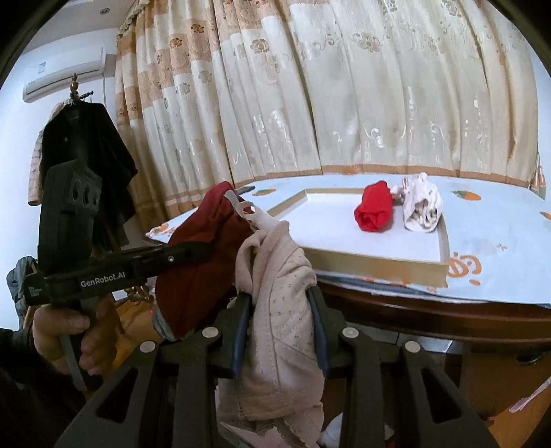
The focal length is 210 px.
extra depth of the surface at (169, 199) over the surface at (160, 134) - 10.0 inches
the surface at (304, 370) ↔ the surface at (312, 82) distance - 30.9 inches
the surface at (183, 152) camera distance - 41.3 inches
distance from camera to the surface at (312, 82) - 23.1 inches
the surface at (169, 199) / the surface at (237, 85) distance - 38.3 inches
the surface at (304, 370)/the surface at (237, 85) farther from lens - the surface at (237, 85)
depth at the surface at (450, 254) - 6.4 inches
